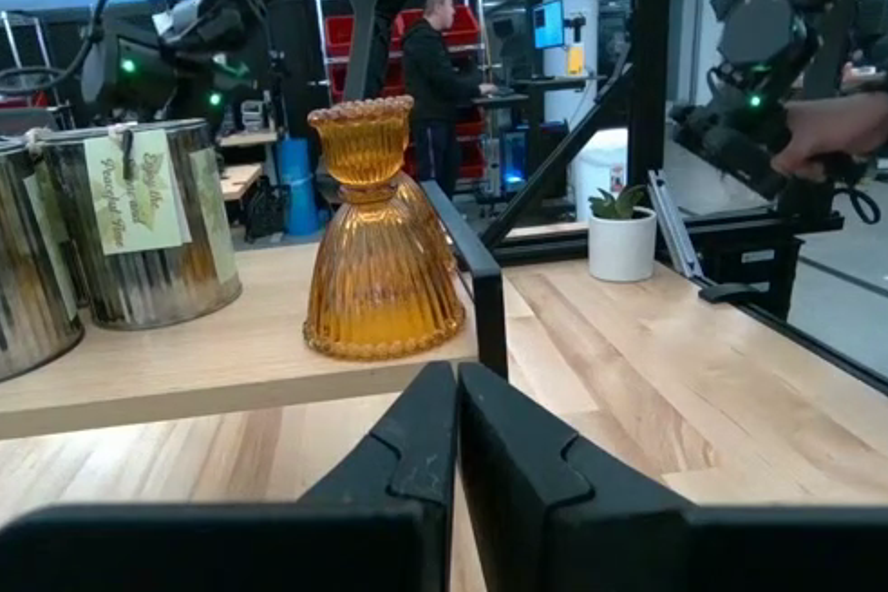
Based on the photo, the length of the small potted plant is estimated at 0.108 m.
Side to side, the width of the small potted plant is about 0.075 m.
